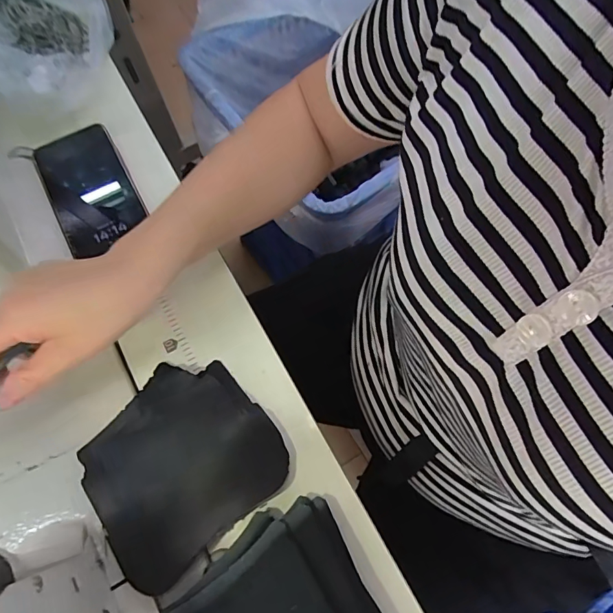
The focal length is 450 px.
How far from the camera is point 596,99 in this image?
0.179m

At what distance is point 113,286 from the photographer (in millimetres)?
302

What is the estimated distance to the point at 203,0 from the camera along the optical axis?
71.8cm

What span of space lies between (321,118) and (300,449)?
272mm

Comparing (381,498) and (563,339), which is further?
(381,498)

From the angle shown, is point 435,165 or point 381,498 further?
point 381,498

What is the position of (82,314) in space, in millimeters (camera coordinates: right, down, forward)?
(-146, 5, 292)

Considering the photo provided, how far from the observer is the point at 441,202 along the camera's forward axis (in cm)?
23.6

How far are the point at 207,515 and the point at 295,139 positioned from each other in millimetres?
302

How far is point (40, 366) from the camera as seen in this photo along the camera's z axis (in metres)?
0.299

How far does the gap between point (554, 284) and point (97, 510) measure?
31.9 centimetres

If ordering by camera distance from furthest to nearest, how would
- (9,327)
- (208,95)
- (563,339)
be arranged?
(208,95)
(9,327)
(563,339)

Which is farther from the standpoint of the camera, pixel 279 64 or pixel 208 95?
pixel 279 64

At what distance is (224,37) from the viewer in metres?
0.778

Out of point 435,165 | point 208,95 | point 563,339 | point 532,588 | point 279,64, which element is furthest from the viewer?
point 279,64

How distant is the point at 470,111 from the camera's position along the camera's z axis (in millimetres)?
223

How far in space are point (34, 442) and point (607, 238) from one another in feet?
1.274

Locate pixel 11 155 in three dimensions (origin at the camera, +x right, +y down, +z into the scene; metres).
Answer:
(-0.294, -0.150, 0.445)

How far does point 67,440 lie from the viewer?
0.343m

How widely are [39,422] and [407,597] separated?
303 millimetres

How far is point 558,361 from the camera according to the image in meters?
0.203

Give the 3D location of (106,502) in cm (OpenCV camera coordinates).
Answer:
(-14.0, 13.7, 31.3)

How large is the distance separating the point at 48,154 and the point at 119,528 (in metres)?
0.368
